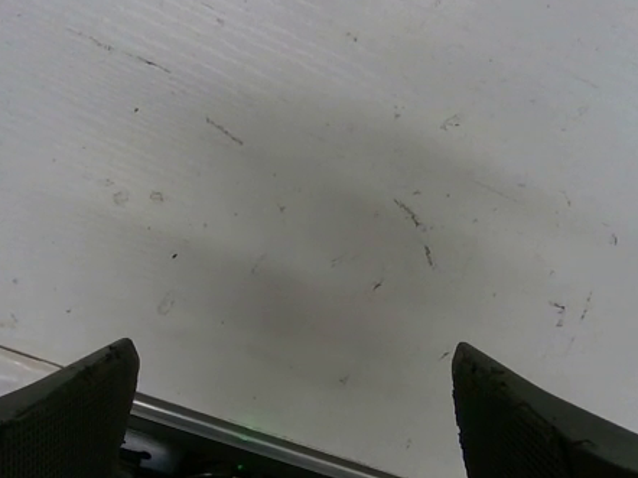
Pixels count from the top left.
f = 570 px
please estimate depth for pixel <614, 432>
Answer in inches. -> 3.4 inches
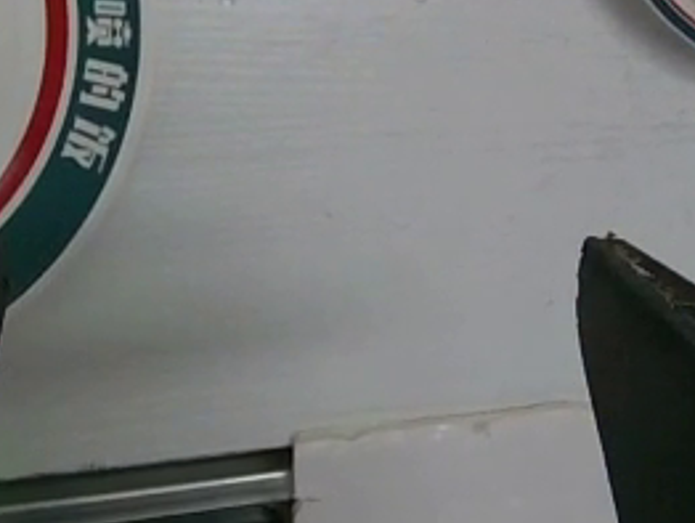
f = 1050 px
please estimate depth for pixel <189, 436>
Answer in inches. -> 12.1 inches
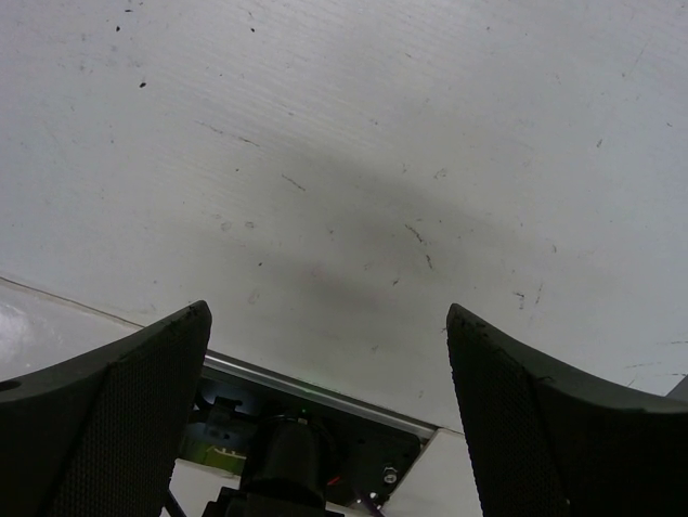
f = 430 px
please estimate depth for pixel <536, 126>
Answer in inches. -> 9.2 inches
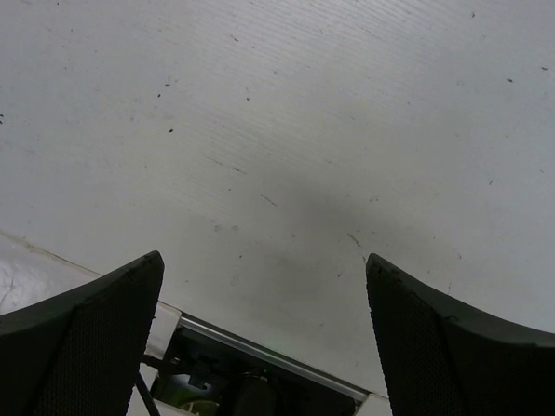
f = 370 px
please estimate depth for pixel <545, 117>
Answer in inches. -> 10.3 inches
